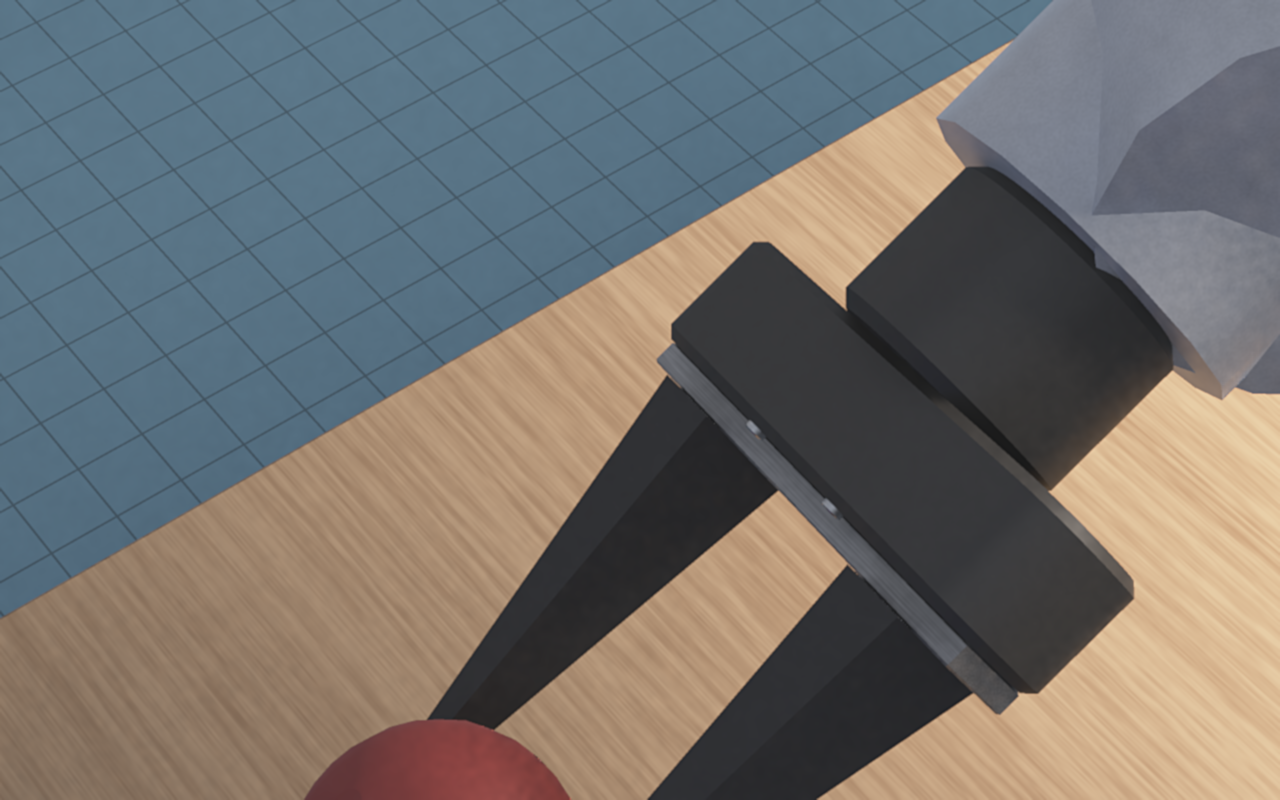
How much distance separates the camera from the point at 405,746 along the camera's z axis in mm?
541

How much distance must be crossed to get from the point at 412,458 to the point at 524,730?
98 millimetres

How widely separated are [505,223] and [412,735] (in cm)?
112.9

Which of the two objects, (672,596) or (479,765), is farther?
(672,596)

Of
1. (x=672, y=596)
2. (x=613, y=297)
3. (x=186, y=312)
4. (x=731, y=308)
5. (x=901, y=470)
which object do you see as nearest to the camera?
(x=901, y=470)

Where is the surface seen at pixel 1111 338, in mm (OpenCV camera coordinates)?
(92, -12, 524)

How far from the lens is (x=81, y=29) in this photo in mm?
1763

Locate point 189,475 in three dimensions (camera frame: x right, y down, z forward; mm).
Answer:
(-257, 43, 1532)

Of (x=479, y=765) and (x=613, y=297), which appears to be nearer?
(x=479, y=765)

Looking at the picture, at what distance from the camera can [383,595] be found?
0.743m

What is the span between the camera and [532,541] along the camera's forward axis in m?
0.756

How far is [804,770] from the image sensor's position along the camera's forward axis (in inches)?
20.40

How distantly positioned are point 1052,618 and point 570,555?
12.2 centimetres

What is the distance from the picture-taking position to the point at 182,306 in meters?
1.612

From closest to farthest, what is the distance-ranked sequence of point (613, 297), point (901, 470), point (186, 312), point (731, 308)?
point (901, 470)
point (731, 308)
point (613, 297)
point (186, 312)

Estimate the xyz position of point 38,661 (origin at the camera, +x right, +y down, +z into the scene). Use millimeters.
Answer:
(-163, 71, 728)

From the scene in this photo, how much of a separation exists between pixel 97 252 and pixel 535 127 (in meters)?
0.287

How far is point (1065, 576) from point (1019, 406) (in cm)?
4.3

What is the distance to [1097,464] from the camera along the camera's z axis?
2.547 feet

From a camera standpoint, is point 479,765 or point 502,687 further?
point 502,687

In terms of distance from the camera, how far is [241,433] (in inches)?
61.10

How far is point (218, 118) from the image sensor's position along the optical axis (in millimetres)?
1713
